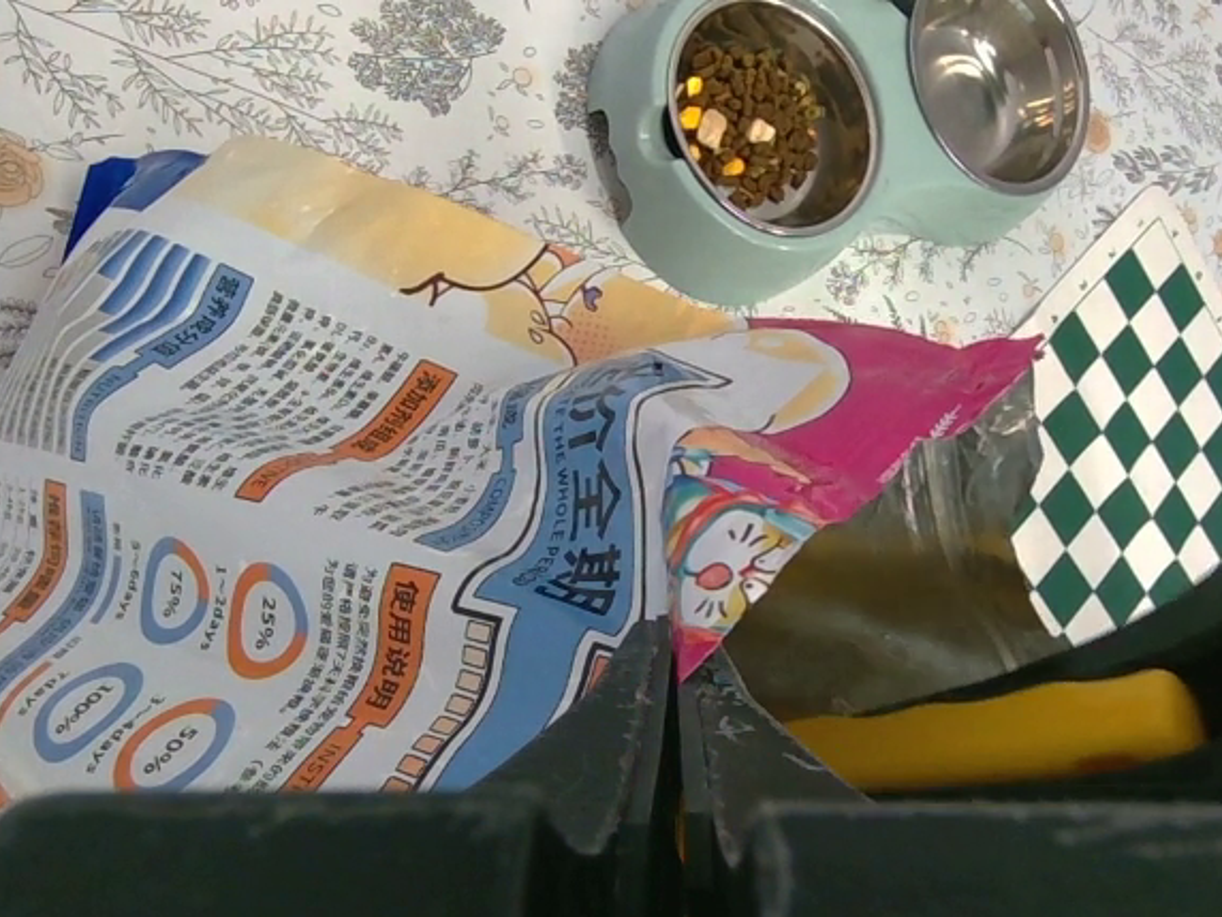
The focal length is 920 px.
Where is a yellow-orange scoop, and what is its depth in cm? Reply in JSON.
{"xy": [1069, 727], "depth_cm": 18.8}
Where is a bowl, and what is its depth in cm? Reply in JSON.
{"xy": [992, 48], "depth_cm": 52.6}
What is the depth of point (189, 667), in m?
0.209
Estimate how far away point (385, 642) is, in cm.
18.5
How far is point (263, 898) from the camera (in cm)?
3.1
